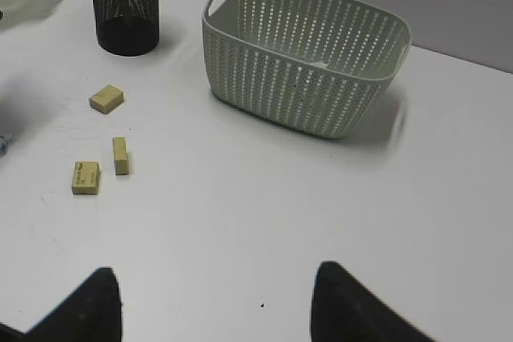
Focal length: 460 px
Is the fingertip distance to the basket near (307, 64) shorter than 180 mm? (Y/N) N
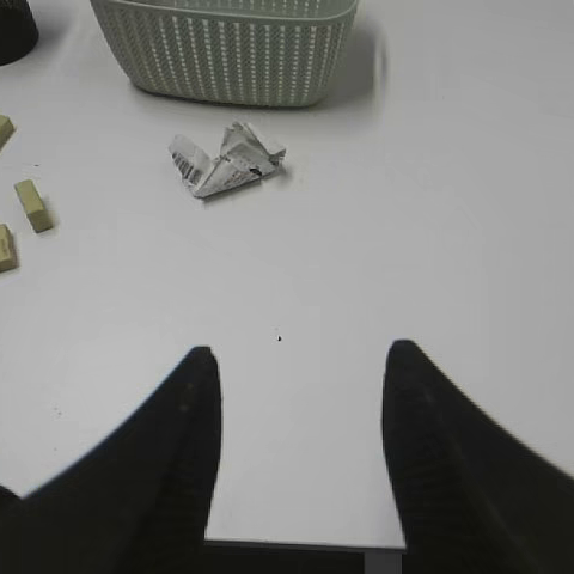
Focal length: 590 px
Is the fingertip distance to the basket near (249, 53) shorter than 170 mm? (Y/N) N
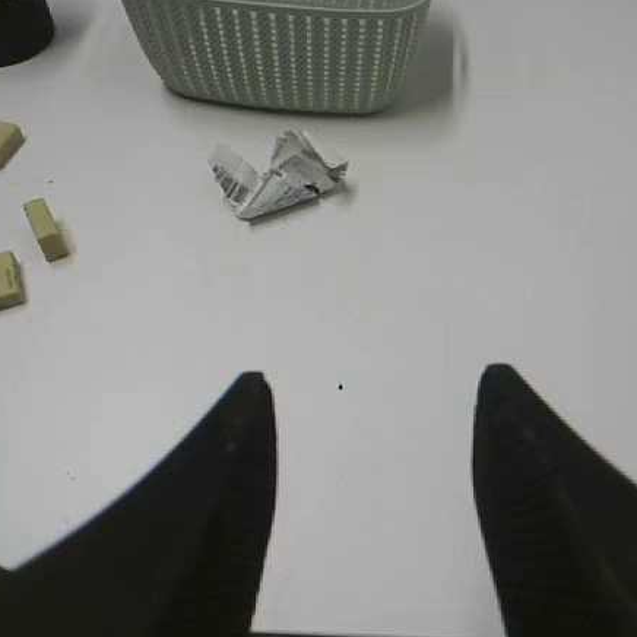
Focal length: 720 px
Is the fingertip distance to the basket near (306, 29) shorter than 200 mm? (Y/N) N
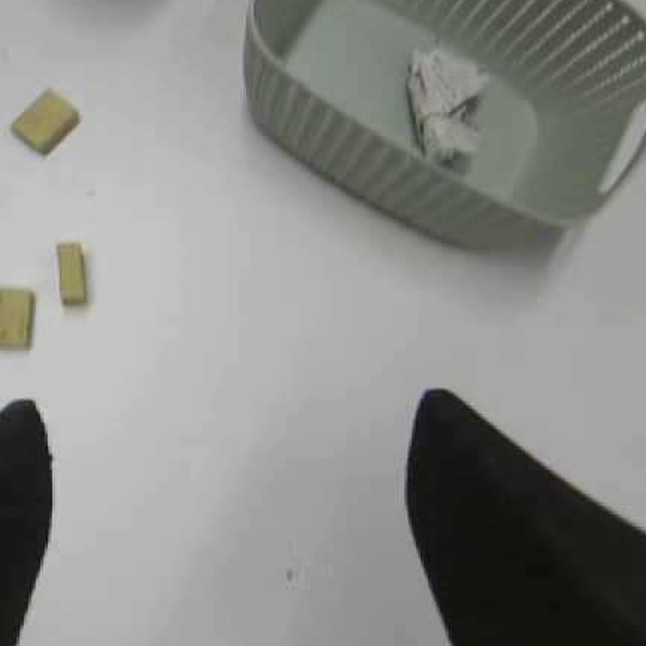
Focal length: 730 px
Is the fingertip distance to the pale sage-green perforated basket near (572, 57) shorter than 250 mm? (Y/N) N
